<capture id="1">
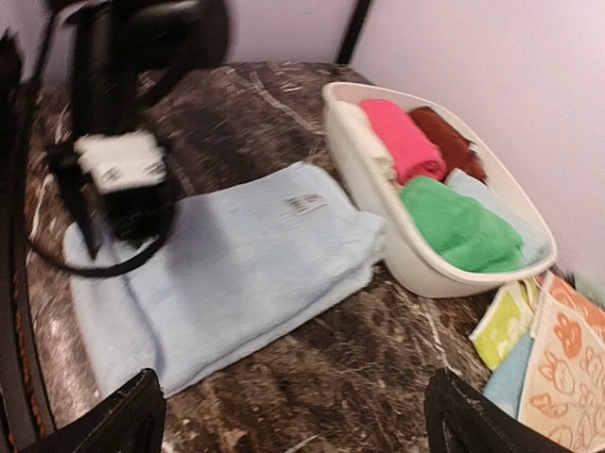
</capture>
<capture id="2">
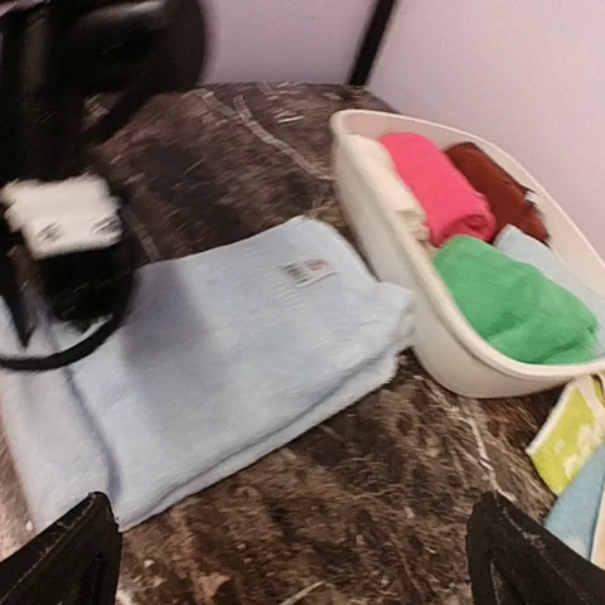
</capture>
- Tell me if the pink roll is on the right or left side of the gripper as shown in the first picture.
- Right
